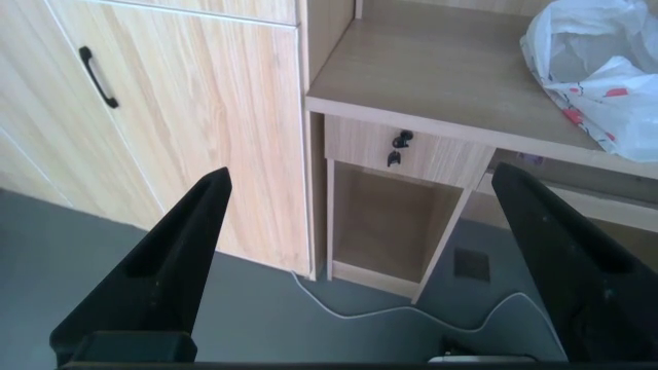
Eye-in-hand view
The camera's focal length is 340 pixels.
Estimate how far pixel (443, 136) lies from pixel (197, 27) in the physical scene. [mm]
420 mm.
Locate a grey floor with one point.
(257, 319)
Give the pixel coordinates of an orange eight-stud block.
Not in view.
